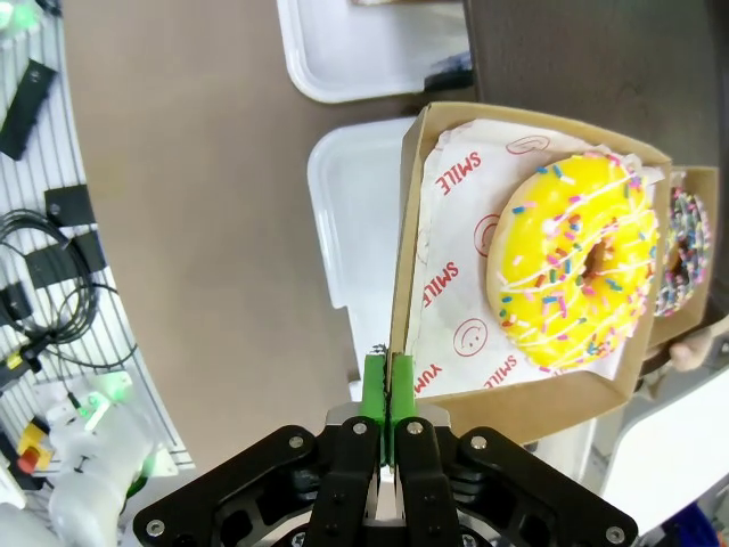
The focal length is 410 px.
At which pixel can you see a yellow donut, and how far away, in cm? x=581, y=268, 14.5cm
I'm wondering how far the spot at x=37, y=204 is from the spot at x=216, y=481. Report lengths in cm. 64.4cm
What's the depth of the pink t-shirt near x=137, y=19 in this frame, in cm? not in this picture
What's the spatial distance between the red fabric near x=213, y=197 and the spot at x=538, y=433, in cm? can't see any red fabric
